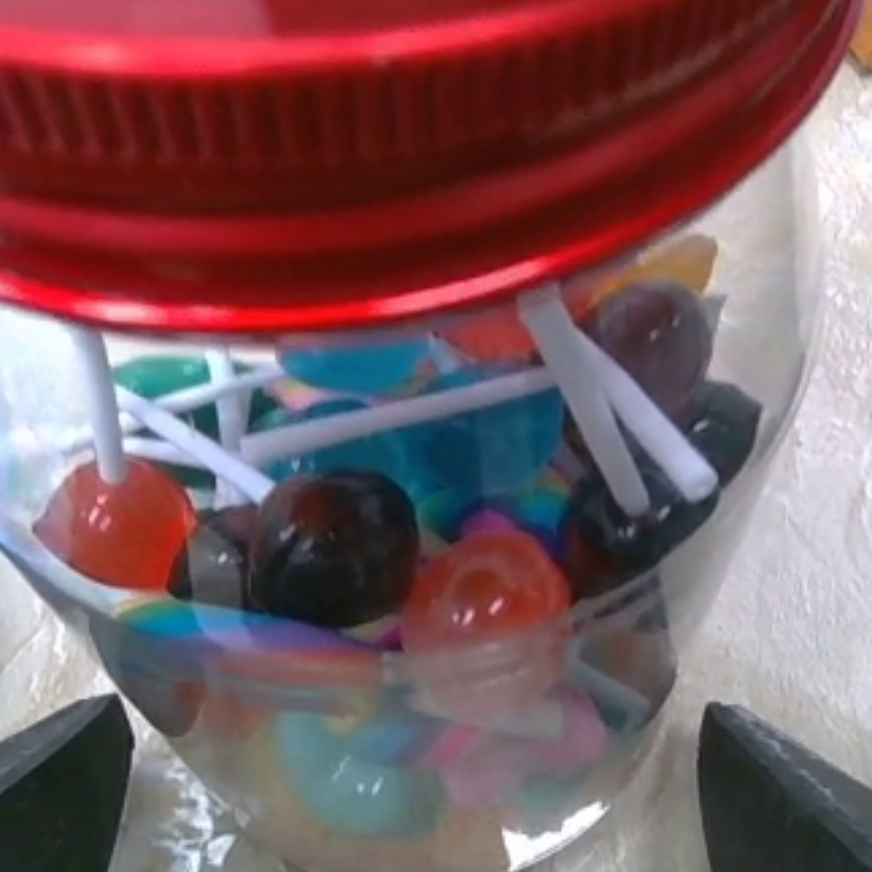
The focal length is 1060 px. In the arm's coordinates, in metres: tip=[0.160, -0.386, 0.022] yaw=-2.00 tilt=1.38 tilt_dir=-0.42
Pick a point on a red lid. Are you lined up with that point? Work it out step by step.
Red lid: pixel (139, 114)
Where the gripper would land if lowered vertically: (420, 758)
Error right in the image ≈ -0.001 m
Error up in the image ≈ -0.014 m, ignoring height (the point only appears above the landing spot because of the viewpoint)
Image right, in the arm's axes = (cos(yaw), sin(yaw)) = (cos(-2.00), sin(-2.00)) = (-0.416, -0.909)
Image up, in the arm's axes = (-sin(yaw), cos(yaw)) = (0.909, -0.416)
Move = error right * image right + error up * image up = -0.001 * (-0.416, -0.909) + (-0.014) * (0.909, -0.416) = (-0.012, 0.007) m
New position = tip + move = (0.160, -0.386) + (-0.012, 0.007) = (0.148, -0.379) m
Distance to move = sqrt((-0.012)^2 + 0.007^2) = 0.014 m
Lined up (within 0.02 m)? 0.014 < 0.02, so yes
